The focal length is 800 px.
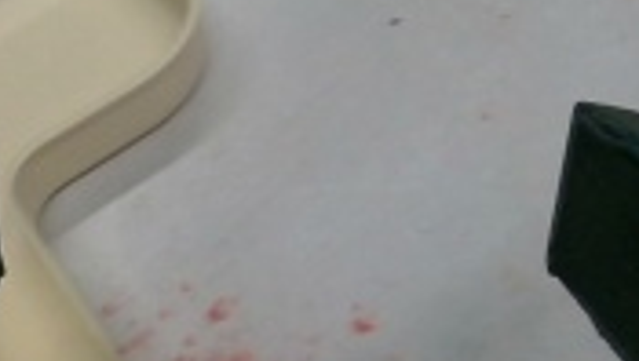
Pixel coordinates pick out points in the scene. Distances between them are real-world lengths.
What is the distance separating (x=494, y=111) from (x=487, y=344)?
6.5 cm

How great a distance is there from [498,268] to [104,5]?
0.503ft

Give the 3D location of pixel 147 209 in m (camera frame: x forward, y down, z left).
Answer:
(0.199, 0.008, 0.044)

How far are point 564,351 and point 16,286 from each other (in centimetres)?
12.6

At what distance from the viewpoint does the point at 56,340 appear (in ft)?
0.58

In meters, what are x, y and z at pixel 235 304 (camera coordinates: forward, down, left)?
(0.179, 0.028, 0.019)

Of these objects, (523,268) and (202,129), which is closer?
(523,268)

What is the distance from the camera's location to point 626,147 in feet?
0.32

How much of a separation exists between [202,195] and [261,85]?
0.131 ft

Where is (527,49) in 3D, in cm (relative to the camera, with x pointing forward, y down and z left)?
(21.7, -3.5, -5.4)

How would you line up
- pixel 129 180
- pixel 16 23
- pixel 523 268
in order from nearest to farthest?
pixel 523 268 → pixel 129 180 → pixel 16 23

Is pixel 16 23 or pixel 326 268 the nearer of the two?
pixel 326 268

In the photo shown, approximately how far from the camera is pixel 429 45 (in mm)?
223

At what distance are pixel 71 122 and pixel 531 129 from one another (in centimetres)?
11.3

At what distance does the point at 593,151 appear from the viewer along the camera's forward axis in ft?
0.34

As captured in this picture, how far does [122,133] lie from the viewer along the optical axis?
0.677ft

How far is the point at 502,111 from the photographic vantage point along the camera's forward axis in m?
0.20

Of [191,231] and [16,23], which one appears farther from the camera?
[16,23]

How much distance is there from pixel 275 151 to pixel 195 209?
1.03 inches

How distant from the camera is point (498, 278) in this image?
0.17 meters

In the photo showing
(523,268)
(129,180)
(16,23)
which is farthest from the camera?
(16,23)

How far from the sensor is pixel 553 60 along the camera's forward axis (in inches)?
8.41

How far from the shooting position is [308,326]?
0.568ft
